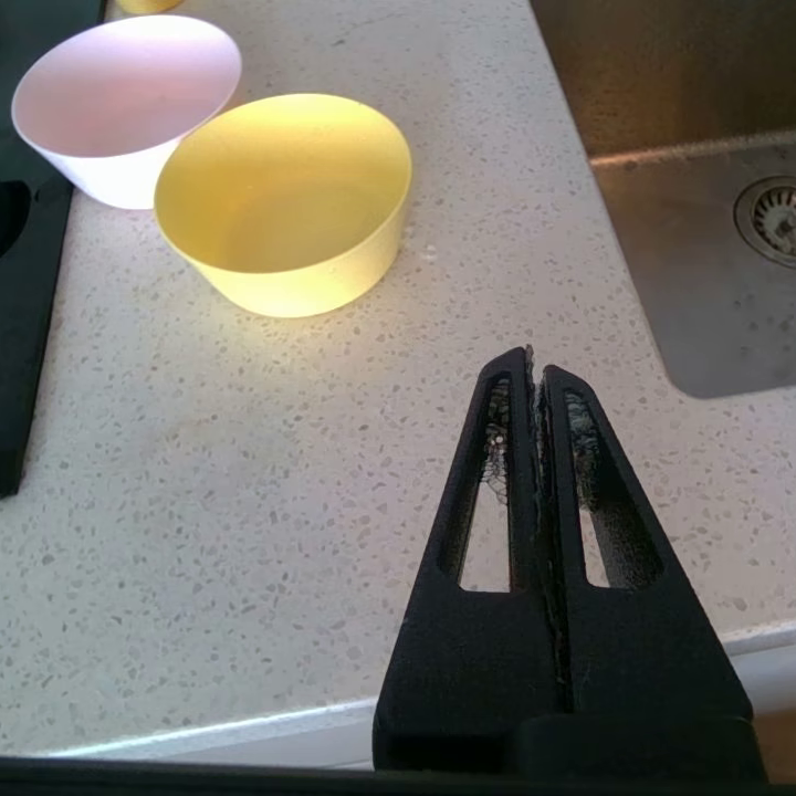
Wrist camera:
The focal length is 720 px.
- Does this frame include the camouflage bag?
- no
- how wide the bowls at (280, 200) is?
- Just about 11.7 cm.
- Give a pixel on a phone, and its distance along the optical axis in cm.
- I can't see the phone here.
